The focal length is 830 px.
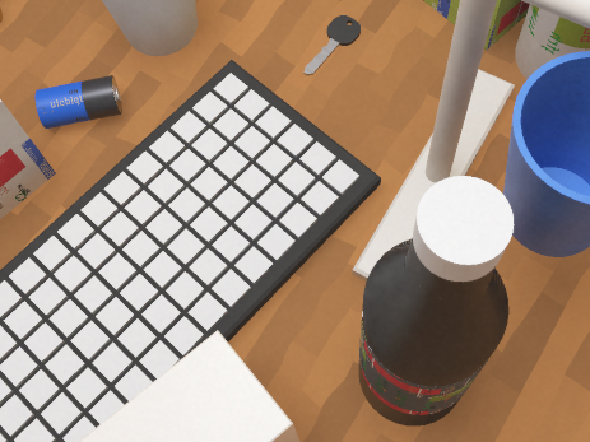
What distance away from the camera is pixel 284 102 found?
0.528 m

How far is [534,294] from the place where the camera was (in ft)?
1.593

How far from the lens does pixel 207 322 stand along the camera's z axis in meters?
0.473

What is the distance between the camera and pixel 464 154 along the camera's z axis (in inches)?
20.02

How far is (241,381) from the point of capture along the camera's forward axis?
0.391 meters

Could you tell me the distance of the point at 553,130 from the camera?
0.372 m

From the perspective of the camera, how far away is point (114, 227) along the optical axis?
49.8cm

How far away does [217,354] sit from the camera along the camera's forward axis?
396 mm

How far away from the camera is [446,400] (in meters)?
0.395
